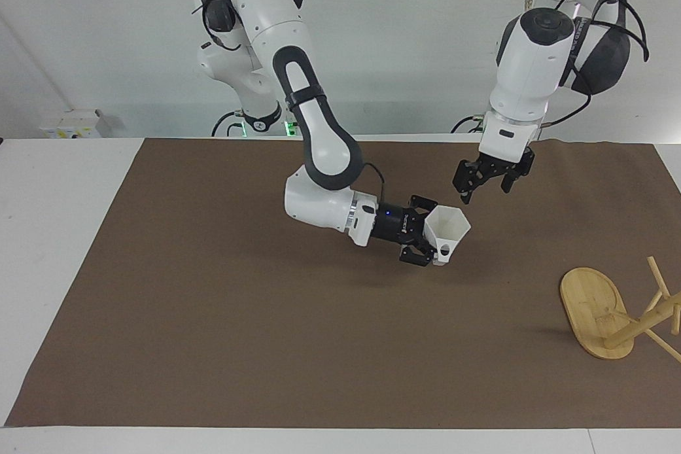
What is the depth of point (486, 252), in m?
1.016
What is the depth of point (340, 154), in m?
0.666
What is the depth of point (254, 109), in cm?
123.5
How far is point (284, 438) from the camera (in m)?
0.769
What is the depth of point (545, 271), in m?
0.983
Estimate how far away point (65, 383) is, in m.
0.812
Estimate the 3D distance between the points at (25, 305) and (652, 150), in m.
1.715
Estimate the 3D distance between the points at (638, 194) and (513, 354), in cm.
63.2
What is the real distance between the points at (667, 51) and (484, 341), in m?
1.640
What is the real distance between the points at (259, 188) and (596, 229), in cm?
91.8
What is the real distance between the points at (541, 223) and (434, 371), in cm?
49.1
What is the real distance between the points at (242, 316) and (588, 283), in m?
0.810
